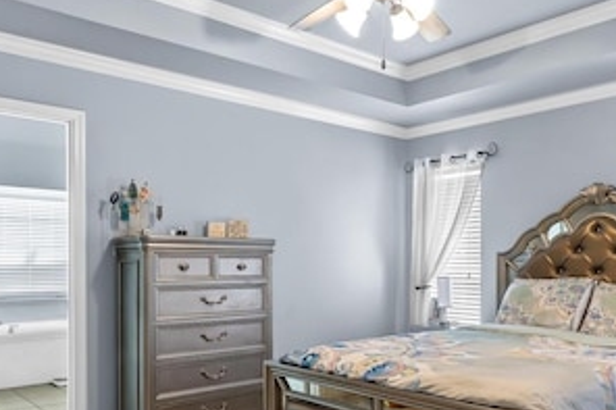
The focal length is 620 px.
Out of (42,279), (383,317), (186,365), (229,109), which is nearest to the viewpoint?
(186,365)

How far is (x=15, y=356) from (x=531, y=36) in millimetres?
5603

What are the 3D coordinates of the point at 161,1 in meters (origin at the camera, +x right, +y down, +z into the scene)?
(-0.84, -1.20, 3.99)

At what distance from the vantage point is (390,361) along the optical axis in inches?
116

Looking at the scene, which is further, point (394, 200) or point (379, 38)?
point (394, 200)

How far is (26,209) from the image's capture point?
705 cm

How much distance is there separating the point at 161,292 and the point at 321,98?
7.03 ft

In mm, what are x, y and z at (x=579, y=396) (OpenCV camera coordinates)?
(1090, 768, 2311)

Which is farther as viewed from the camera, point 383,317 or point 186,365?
point 383,317

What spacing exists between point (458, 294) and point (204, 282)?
243cm

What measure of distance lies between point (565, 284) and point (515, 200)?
1064mm

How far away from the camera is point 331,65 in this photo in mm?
4878

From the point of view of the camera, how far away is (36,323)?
22.3ft

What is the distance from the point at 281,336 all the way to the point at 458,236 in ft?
5.95

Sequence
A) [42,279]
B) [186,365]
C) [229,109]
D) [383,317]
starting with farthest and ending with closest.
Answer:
[42,279], [383,317], [229,109], [186,365]

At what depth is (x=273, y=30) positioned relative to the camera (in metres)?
4.43

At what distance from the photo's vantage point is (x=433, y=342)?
3639 millimetres

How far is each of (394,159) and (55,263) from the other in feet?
12.7

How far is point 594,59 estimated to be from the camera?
3961 mm

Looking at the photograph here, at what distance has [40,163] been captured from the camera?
719 centimetres

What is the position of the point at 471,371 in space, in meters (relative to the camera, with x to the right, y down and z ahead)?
(0.73, 0.75, 2.65)

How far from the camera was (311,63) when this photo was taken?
4.73 metres

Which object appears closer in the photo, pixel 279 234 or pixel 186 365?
pixel 186 365
